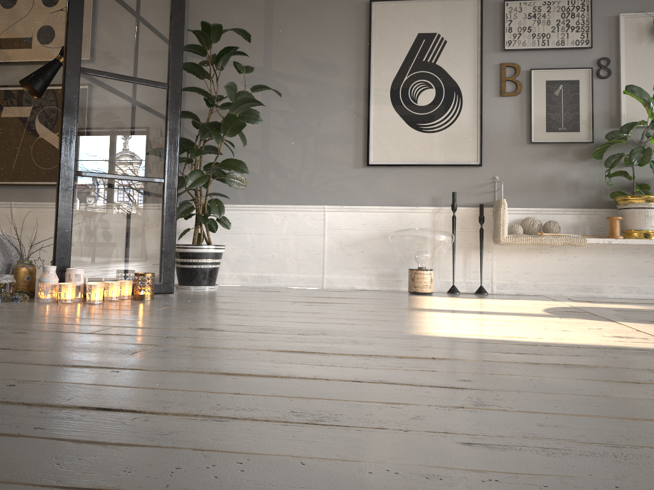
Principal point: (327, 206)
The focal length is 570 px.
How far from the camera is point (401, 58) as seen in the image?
410cm

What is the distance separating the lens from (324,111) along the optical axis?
13.7ft

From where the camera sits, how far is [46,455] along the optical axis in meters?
0.82

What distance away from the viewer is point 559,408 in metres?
1.12

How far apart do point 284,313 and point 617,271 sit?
8.21 ft

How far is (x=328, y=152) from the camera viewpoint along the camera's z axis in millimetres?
4153

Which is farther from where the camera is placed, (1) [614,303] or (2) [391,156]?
(2) [391,156]

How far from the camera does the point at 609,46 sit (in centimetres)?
392

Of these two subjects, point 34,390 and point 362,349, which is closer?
point 34,390

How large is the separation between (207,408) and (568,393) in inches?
30.4

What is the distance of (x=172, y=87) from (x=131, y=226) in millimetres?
842

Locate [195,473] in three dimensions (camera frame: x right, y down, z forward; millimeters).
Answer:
(-176, 357, 757)

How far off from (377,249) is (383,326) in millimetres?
1873

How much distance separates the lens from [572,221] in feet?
12.7

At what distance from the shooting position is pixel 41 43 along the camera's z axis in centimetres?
453

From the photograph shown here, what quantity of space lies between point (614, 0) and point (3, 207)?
4.82 metres

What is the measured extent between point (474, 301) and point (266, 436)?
256 cm

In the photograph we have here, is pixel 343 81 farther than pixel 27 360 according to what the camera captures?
Yes

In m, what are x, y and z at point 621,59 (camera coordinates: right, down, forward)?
(2.02, -1.01, 3.87)

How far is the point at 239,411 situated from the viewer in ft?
3.42

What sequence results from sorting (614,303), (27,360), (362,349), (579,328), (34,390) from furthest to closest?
(614,303) → (579,328) → (362,349) → (27,360) → (34,390)

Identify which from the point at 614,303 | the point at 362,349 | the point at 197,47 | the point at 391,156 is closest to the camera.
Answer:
the point at 362,349

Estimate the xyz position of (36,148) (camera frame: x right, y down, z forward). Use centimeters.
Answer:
(-230, -46, 447)
